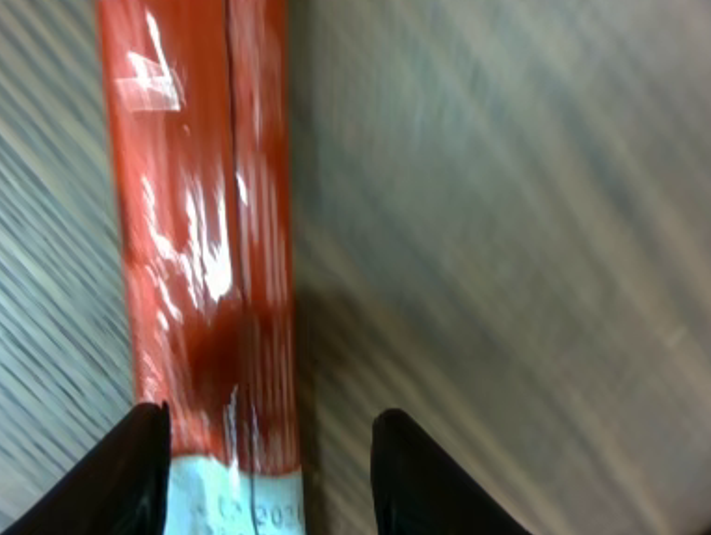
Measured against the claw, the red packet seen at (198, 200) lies left.
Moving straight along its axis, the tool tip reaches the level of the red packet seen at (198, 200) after 18 millimetres.
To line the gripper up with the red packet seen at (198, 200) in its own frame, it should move 12 millimetres left and 33 millimetres up.
